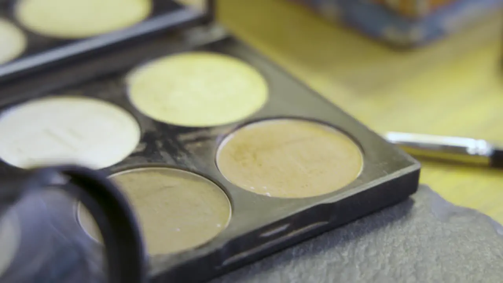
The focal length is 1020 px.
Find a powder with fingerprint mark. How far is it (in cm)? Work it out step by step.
Location: (289, 158)
Edges: (216, 157), (362, 161)
Apparent span = √((362 − 216)² + (161 − 157)²) = 146 px
True span ≈ 3.0 cm
Depth = focal length × true span ÷ apparent span = 1020 × 3.0 ÷ 146 = 21.0 cm
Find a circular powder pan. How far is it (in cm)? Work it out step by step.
Location: (169, 208)
Edges: (79, 205), (230, 214)
Apparent span = √((230 − 79)² + (214 − 205)²) = 151 px
True span ≈ 3.0 cm
Depth = focal length × true span ÷ apparent span = 1020 × 3.0 ÷ 151 = 20.3 cm
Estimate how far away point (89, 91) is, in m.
0.231
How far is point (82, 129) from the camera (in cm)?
22.4
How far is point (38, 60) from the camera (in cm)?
23.3
